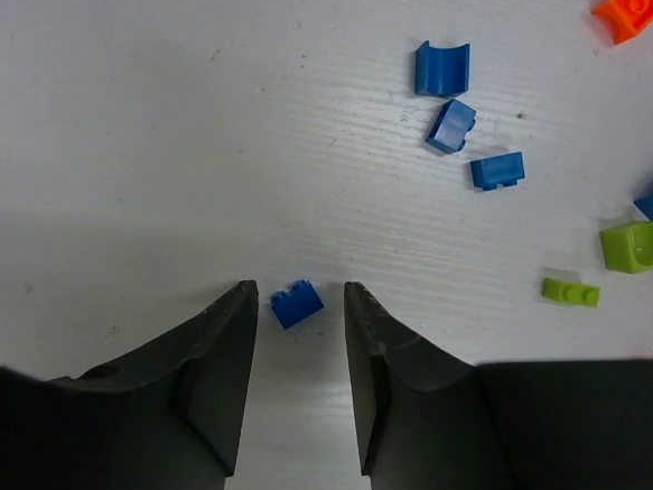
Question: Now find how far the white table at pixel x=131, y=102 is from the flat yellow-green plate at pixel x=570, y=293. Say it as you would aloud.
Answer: seventeen centimetres

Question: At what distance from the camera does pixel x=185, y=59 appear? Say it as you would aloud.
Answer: fourteen centimetres

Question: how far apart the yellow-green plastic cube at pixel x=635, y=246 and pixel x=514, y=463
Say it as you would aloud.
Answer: sixteen centimetres

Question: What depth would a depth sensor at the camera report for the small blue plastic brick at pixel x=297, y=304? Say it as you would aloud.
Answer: fifteen centimetres

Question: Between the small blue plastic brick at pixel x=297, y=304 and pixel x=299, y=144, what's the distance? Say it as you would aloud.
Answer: five centimetres

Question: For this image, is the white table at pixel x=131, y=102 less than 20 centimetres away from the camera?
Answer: yes

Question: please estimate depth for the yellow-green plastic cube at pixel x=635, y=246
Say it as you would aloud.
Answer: sixteen centimetres

